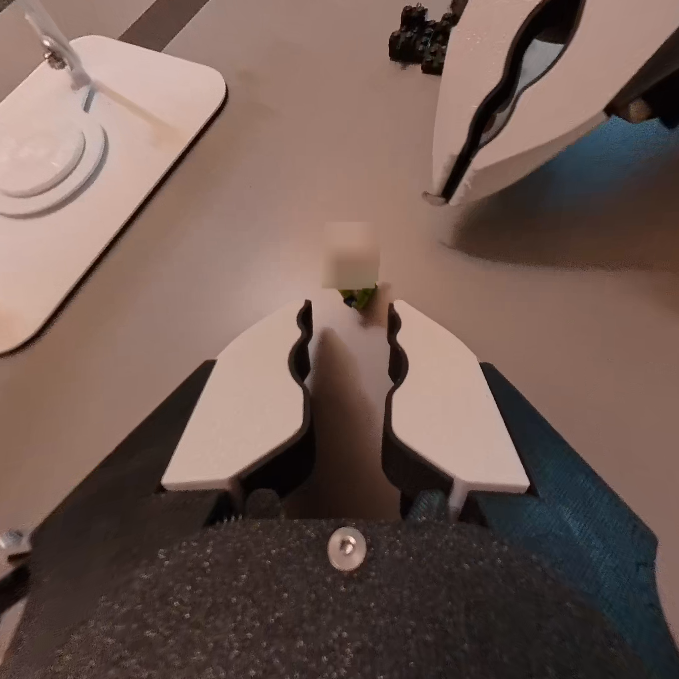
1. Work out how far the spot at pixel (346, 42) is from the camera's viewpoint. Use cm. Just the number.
21.4
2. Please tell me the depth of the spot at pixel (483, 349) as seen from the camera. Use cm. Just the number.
14.3
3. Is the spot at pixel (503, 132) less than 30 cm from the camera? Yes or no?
Yes
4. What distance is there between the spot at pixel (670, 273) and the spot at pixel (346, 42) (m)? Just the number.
0.240
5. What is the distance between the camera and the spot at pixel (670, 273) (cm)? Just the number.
13.8
